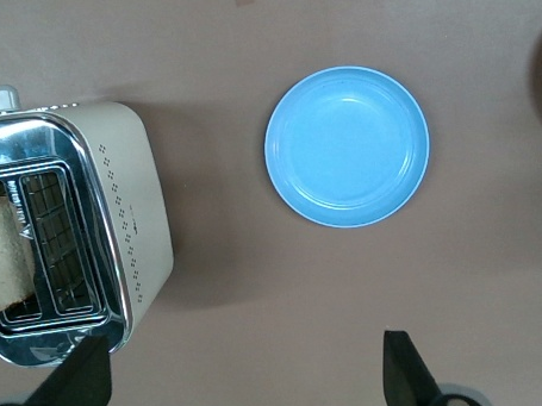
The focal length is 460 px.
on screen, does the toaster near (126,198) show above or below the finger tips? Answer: The toaster near (126,198) appears above the finger tips in the picture.
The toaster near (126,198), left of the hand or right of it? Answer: My answer: left.
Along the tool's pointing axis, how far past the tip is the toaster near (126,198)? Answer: 31.0 cm or so.
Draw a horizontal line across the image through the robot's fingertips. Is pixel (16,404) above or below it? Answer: In the image, pixel (16,404) is below the robot's fingertips.
